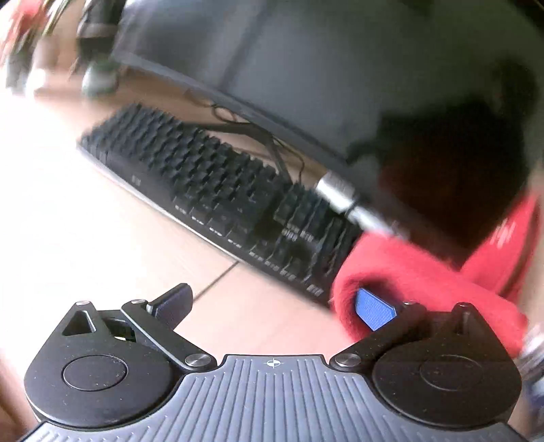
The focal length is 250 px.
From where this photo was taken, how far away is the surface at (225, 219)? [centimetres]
22.7
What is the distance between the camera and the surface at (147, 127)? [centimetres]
24.9
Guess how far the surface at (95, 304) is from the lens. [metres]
0.147
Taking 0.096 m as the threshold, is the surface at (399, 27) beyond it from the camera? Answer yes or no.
yes
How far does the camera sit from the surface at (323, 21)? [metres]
0.208
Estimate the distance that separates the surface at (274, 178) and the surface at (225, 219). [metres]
0.076
